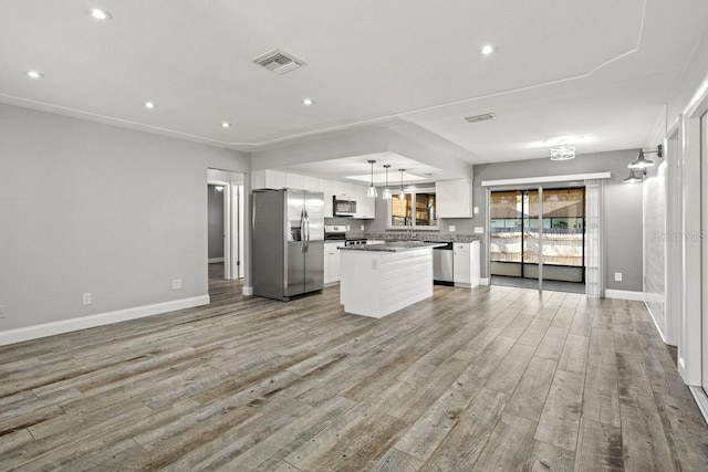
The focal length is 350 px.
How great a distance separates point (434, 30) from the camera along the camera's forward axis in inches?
93.3

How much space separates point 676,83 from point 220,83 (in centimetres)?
415

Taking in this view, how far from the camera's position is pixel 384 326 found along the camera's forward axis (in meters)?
4.31

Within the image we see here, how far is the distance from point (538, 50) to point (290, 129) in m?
3.16

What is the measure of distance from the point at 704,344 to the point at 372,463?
2569 mm

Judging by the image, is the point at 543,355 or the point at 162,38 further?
the point at 543,355

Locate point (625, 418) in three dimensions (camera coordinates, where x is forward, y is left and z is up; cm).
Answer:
(229, -176, -118)

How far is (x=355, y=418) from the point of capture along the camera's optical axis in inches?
89.8

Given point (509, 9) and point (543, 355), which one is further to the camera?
point (543, 355)

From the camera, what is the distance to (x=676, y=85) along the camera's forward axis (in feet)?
10.6

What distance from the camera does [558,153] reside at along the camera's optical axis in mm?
5234

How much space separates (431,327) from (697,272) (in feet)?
8.03

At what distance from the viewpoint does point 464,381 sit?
9.22 ft

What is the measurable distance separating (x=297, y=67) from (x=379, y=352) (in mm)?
2690

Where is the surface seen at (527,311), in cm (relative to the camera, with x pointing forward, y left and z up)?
(511, -250, -109)

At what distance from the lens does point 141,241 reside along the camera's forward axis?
4.84 m

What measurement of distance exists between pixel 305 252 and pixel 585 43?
463 cm

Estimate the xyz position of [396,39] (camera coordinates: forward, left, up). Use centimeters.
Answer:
(248, -30, 138)

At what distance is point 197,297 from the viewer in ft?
18.0

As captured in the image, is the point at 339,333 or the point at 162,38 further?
the point at 339,333

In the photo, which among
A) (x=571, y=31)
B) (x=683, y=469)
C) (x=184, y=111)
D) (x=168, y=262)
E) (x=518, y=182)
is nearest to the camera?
(x=683, y=469)

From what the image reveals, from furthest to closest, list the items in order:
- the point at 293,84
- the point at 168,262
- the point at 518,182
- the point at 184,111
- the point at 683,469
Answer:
the point at 518,182, the point at 168,262, the point at 184,111, the point at 293,84, the point at 683,469

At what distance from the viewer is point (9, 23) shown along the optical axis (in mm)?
2303
